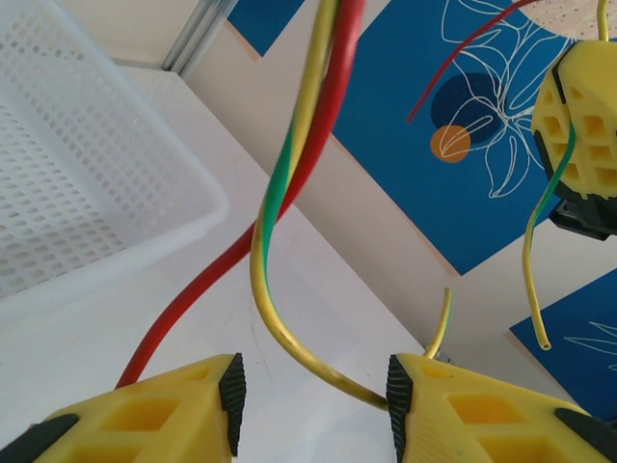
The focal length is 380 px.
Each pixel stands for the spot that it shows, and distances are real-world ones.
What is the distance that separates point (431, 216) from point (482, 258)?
0.11m

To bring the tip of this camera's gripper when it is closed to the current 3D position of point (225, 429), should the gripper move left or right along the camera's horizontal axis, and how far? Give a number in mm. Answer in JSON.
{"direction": "left", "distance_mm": 20}

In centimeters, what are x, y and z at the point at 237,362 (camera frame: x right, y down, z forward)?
(-1.8, 3.3, 9.4)

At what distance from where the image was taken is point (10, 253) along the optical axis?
0.29 metres

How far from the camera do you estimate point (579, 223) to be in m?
0.21

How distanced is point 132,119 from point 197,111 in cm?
31.1

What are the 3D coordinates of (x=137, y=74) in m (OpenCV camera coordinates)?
(-0.273, -0.249, 0.599)

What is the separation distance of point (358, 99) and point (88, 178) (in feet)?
1.43

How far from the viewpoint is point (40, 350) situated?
0.27 metres

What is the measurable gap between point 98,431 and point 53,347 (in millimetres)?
272

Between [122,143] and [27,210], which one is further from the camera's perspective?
[122,143]

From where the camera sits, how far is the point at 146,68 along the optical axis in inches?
26.20

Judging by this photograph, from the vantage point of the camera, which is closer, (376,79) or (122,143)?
(122,143)

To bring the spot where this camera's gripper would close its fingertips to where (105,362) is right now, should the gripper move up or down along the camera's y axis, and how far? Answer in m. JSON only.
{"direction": "down", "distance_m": 0.068}

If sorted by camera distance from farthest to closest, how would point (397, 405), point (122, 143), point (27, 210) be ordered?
point (122, 143), point (27, 210), point (397, 405)

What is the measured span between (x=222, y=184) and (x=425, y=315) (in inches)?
17.31

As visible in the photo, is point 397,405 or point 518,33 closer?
point 397,405

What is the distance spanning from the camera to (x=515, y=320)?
0.65m

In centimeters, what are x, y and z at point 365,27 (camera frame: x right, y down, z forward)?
(9.1, -32.7, 60.5)

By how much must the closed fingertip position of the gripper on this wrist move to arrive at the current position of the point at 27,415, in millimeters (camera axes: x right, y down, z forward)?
(-183, 84, 149)

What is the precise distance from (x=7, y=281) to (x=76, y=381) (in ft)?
0.30

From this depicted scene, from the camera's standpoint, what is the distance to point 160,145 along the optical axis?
1.189ft

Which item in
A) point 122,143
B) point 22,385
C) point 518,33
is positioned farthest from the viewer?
point 518,33

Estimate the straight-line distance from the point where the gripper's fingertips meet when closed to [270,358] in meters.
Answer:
0.34

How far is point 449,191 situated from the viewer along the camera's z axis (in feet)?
2.07

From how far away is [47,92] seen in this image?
1.241 ft

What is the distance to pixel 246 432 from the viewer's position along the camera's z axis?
1.110 ft
